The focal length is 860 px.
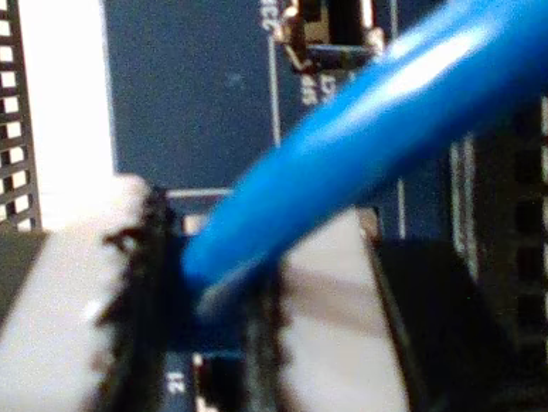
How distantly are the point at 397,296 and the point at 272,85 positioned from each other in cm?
4.5

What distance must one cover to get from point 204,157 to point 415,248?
0.129 ft

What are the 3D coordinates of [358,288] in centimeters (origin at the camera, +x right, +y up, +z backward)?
(0.8, -0.8, -8.3)

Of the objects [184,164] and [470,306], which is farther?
[184,164]

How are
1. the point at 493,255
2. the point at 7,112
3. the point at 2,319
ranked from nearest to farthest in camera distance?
1. the point at 2,319
2. the point at 493,255
3. the point at 7,112

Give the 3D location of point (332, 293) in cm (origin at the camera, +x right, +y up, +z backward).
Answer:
(0.5, -0.8, -8.2)

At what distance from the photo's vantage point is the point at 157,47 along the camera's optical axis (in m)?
0.118

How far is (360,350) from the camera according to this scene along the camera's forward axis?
73 mm

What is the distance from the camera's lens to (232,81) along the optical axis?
118 millimetres

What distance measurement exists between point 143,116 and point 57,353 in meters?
0.054

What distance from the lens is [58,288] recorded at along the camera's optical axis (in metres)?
0.080

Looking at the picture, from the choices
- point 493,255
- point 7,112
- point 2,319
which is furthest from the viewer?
point 7,112

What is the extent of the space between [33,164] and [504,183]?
0.469 meters

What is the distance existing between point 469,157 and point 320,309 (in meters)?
0.037

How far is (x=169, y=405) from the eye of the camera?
0.422ft

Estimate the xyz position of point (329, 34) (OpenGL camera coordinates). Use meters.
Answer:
(0.008, 0.024, -0.119)

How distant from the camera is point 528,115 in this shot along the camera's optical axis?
4.14 inches

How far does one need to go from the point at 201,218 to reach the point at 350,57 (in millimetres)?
30

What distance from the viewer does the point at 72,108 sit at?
71.8cm

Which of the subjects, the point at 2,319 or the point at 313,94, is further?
the point at 313,94

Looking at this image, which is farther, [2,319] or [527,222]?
[527,222]

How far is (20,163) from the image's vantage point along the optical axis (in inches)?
20.61

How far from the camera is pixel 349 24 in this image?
11.8 centimetres
